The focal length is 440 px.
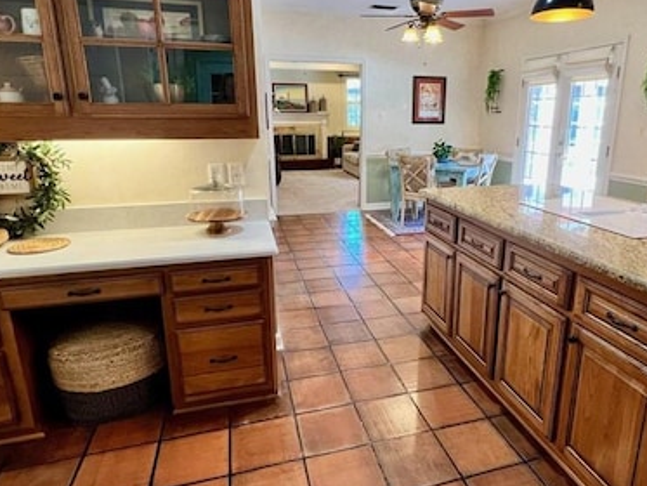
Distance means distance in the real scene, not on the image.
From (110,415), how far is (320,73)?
416 inches

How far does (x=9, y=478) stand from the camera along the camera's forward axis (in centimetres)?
199

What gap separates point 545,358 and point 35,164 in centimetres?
241

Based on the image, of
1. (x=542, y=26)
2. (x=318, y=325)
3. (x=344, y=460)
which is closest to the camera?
(x=344, y=460)

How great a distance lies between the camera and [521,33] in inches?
206

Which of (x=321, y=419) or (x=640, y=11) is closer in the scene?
(x=321, y=419)

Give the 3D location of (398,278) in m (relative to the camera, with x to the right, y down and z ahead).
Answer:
(0.69, 0.30, 3.87)

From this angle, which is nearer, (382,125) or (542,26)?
(542,26)

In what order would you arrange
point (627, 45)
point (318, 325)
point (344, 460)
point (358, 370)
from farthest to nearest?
point (627, 45) > point (318, 325) > point (358, 370) > point (344, 460)

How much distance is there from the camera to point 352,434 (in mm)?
2078

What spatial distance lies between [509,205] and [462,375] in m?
0.99

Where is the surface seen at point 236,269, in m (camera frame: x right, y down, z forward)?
(-0.37, 0.12, 2.10)

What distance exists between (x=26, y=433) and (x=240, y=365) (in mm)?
927

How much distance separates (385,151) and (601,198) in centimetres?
420

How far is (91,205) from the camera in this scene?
2.39 m

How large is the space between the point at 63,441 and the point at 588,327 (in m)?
2.26

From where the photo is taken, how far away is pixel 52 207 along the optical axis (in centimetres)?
228

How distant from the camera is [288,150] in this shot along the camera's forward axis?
460 inches

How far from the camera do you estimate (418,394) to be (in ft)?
7.62

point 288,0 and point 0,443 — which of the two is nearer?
point 0,443

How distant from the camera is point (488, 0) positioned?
5.02m

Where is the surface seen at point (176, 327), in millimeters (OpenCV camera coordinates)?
(-644, 374, 2128)

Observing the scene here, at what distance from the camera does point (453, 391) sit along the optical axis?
7.63 ft
